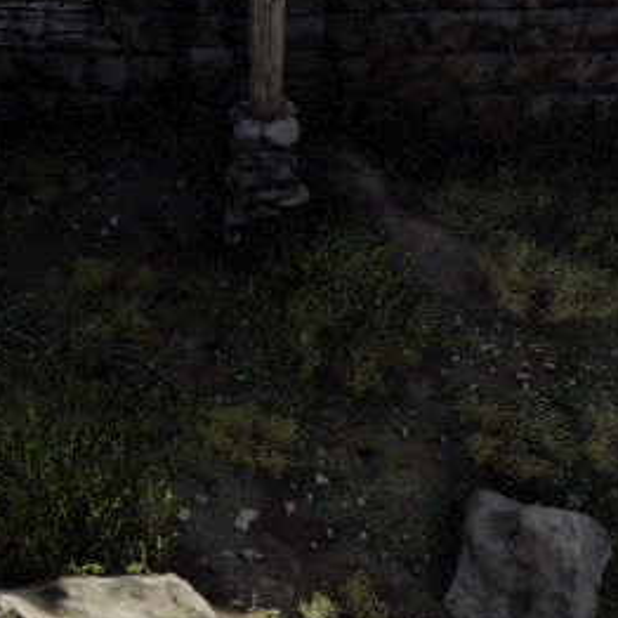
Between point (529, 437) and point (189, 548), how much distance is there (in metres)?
2.93

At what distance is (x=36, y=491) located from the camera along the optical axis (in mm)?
4240

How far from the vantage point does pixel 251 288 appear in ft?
22.4

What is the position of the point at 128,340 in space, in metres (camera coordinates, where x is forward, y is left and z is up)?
(6.42, 1.60, -0.28)

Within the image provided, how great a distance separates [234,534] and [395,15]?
5.92m

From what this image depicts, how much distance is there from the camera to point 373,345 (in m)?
6.59

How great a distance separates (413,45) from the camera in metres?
8.65

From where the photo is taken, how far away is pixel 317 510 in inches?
216

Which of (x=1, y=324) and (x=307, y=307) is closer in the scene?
(x=1, y=324)

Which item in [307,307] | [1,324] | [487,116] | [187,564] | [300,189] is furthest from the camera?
[487,116]

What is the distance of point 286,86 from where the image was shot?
8380 mm

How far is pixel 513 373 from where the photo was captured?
22.3ft

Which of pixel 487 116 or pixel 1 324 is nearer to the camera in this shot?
pixel 1 324

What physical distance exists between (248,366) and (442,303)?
1.91 meters

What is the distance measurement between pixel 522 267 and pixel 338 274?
5.87 ft

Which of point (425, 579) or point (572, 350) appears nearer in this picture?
point (425, 579)

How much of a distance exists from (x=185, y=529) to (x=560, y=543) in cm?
243

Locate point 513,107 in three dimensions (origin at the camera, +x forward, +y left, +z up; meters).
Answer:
(9.31, -2.24, 2.31)

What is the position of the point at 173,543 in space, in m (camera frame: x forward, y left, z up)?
(4.66, 0.88, -1.49)

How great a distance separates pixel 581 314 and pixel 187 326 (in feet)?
11.1

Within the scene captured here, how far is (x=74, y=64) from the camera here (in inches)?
321

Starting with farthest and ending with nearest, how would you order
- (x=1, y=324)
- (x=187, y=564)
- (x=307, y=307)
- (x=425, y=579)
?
(x=307, y=307) > (x=1, y=324) > (x=425, y=579) > (x=187, y=564)

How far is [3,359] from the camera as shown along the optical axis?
5599 mm
